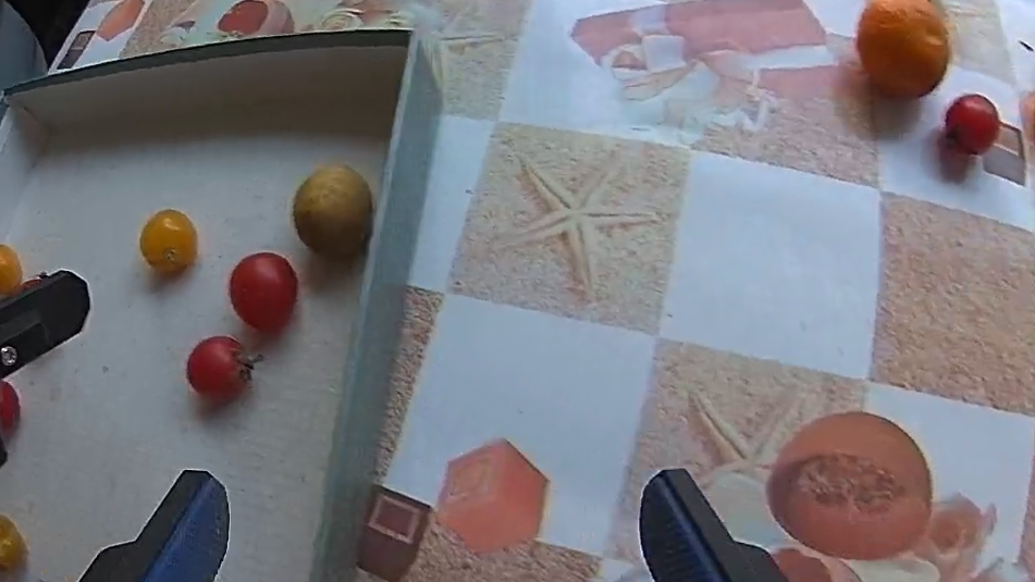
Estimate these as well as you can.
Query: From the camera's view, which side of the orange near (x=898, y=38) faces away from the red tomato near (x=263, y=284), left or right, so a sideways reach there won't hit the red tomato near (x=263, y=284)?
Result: right
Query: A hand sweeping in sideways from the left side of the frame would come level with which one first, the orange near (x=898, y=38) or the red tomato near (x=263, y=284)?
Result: the red tomato
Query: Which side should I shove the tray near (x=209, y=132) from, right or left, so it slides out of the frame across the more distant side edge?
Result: left
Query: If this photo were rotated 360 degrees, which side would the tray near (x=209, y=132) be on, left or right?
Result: left
